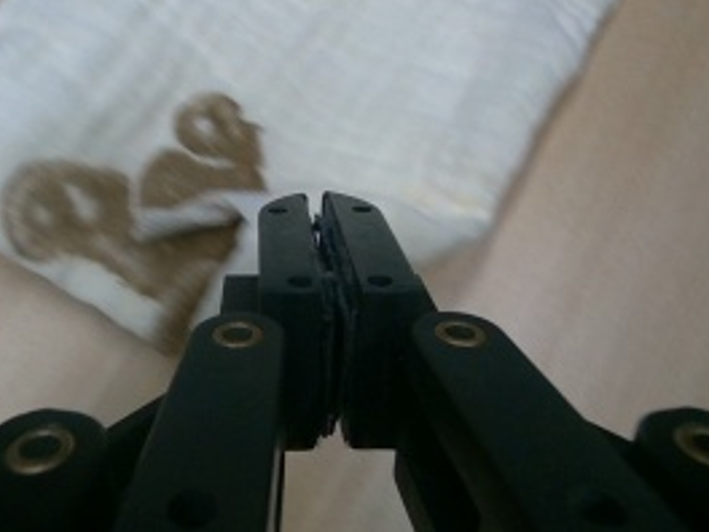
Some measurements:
Q1. Tell me how far into the scene pixel (452, 235) sits, measured from the camera. [centimetres] Roughly is fine. Spell it out.
A1. sixteen centimetres

Q2. distance from camera to pixel (259, 460), in centimetres? Roughly is fine. Spell it out.
A2. five centimetres

Q3. From where this photo was taken, how far away is pixel (474, 283), in centimetres? Roughly is fine. Spell it out.
A3. sixteen centimetres

Q4. I'd like to know the distance between pixel (452, 235) and pixel (259, 460). [centimetres] Roughly is fine. Spell it out.
A4. eleven centimetres

Q5. Looking at this photo, is pixel (621, 283) farther from the camera than pixel (345, 243)? Return a boolean.
A5. true

Q6. how far away is pixel (183, 65) from the camera in this shot
[centimetres] Roughly is fine. Spell it out.
A6. sixteen centimetres

Q7. Taking depth into account, what's the distance between pixel (474, 283) and pixel (621, 283), in centimetres? Roughly is fine. Spell it out.
A7. four centimetres

Q8. Find the distance between pixel (205, 127) and the camera. [centimetres] Roughly is fine. Spell it out.
A8. sixteen centimetres

